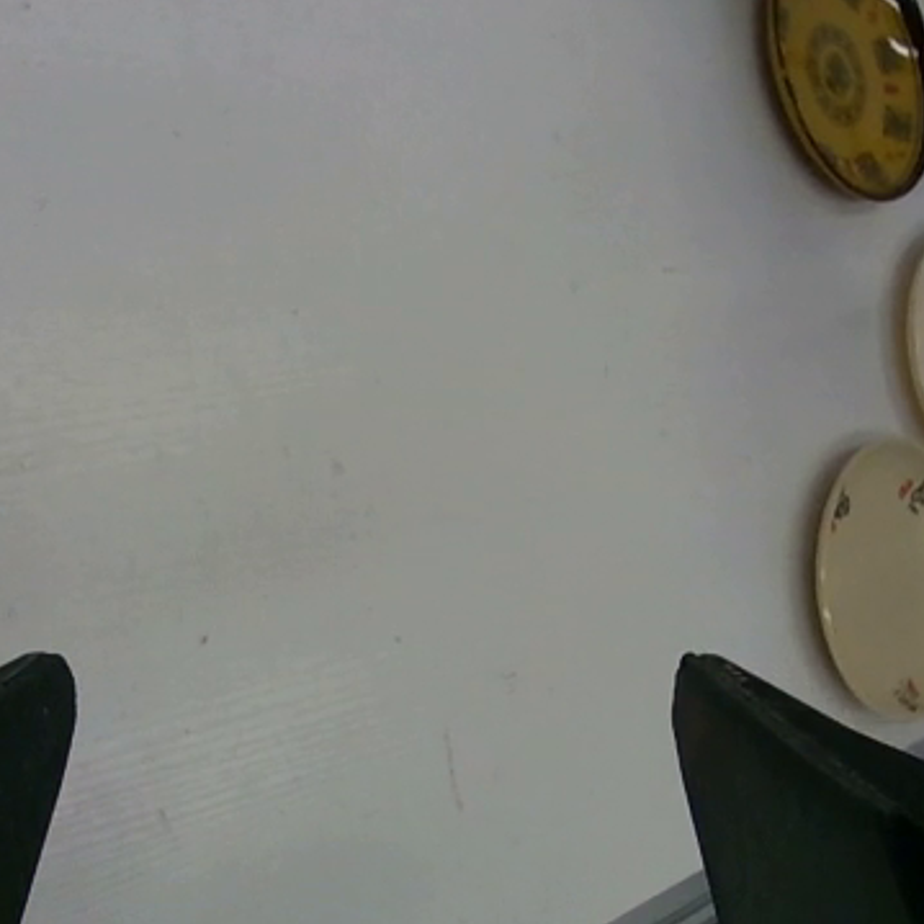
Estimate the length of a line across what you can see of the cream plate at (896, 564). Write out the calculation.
True span ≈ 14.8 cm
Edge pixels: (898, 441), (898, 719)
Span in the image = 719 − 441 = 278 px
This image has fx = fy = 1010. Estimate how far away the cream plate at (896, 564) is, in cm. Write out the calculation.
Distance = focal length × true span ÷ span in the image = 1010 × 14.8 ÷ 278 = 53.8 cm
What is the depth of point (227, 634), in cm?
32.9
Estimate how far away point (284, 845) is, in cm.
33.9
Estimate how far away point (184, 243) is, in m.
0.323
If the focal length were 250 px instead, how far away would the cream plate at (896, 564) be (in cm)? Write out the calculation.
Distance = focal length × true span ÷ span in the image = 250 × 14.8 ÷ 278 = 13.3 cm
